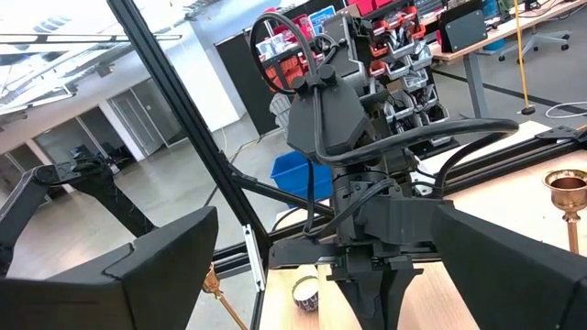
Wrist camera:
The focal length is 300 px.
Say whether the gold candle stick holder at column 565, row 181 is less than 50 cm from the pincer tips.
Yes
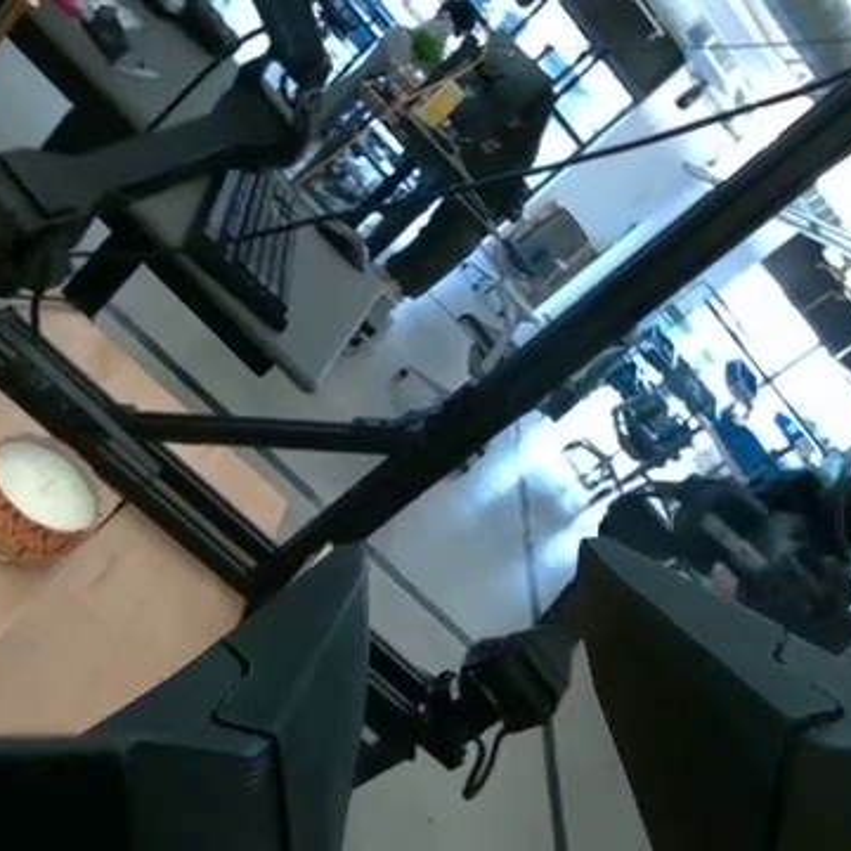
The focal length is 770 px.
Say whether the round white candle at column 41, row 481 is less than 20 cm from the pincer tips.
No
